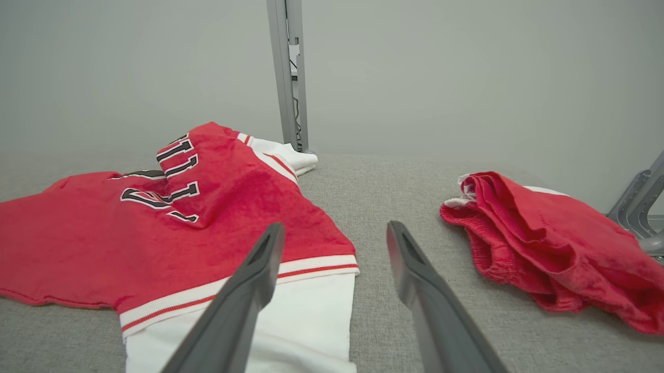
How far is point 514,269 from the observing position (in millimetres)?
178

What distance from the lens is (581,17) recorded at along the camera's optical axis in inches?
18.94

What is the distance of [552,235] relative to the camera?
16.5 cm

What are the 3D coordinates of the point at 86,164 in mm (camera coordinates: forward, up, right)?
(358, 62, -354)

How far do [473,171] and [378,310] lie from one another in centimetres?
29.0

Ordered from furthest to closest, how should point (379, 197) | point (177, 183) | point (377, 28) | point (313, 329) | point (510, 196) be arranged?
point (377, 28)
point (379, 197)
point (177, 183)
point (510, 196)
point (313, 329)

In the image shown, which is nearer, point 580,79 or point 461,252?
point 461,252

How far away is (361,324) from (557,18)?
2.355ft

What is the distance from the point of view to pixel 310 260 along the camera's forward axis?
0.204 m

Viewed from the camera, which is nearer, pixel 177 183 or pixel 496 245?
pixel 496 245

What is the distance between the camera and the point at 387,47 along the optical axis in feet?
1.831

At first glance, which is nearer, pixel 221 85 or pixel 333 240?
pixel 333 240

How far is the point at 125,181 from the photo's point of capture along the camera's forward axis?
0.252 m

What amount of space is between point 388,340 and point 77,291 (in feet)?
0.725

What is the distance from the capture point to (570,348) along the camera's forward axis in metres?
0.161

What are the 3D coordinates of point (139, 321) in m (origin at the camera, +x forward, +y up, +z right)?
(0.160, -0.073, -0.122)

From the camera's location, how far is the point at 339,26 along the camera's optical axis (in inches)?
21.29

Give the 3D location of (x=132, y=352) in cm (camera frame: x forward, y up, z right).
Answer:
(14.8, -8.6, -11.8)

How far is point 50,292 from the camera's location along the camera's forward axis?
0.174 m

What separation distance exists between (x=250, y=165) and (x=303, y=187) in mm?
93

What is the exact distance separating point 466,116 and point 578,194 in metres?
0.449

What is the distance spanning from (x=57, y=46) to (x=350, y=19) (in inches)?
26.98

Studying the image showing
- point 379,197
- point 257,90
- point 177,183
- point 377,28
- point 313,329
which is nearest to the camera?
point 313,329
